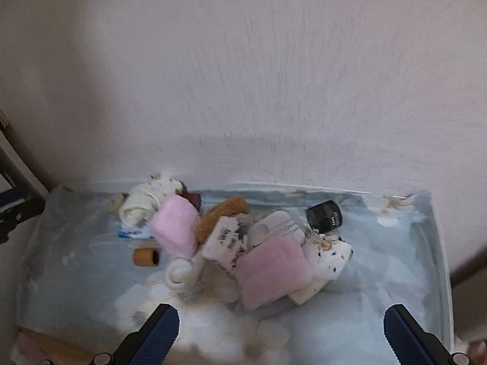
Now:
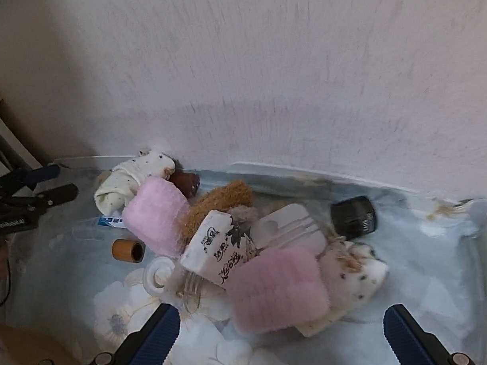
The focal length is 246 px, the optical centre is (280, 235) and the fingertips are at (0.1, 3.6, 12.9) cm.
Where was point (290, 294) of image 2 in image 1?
[283, 277]
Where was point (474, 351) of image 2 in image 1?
[434, 308]
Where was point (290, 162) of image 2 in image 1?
[274, 180]
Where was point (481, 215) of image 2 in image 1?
[424, 204]
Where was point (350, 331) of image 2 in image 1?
[331, 299]
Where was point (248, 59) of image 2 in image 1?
[244, 108]
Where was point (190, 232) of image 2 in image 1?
[203, 236]
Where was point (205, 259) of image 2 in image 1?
[221, 250]
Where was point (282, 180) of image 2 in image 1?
[268, 193]
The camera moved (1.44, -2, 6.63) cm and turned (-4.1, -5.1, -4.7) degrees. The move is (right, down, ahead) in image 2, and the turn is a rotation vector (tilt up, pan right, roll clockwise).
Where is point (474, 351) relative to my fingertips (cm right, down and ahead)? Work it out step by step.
Match in image 1: (434, 308)
Lens distortion: too large to triangulate
Depth ~ 13.7 cm
Right of the camera ~ 16.0 cm
Down from the camera ~ 9.6 cm
From the fingertips = (right, down, depth) - fingertips = (16.0, 9.6, 13.7) - (0.1, 3.6, 12.9) = (15.9, 6.0, 0.8) cm
Between the fingers? no
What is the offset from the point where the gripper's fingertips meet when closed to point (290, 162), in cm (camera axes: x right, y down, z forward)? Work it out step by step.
Match in image 1: (274, 180)
Lens distortion: small
With the camera's turn undone = (274, 180) rotated by (4.1, 5.1, 4.7) degrees = (301, 162)
Shift in x = 301 - 290 = 11 px
Pixels from centre = 301 - 280 = 21 px
Depth = (focal length * move right - pixels from centre * move ahead) / shift = (246 * 1.44 - 21 * 6.63) / 11 = (354.24 - 139.23) / 11 = 215.01 / 11 = 19.5 cm
Right of the camera = (x - centre x) * depth / focal length = (290 - 280) * 19.5 / 246 = 0.8 cm
Down from the camera = (y - centre y) * depth / focal length = (162 - 235) * 19.5 / 246 = -5.8 cm
From the fingertips = (right, down, depth) - fingertips = (0.8, -5.8, 19.5) - (0.1, 3.6, 12.9) = (0.7, -9.4, 6.6) cm
Between the fingers? no
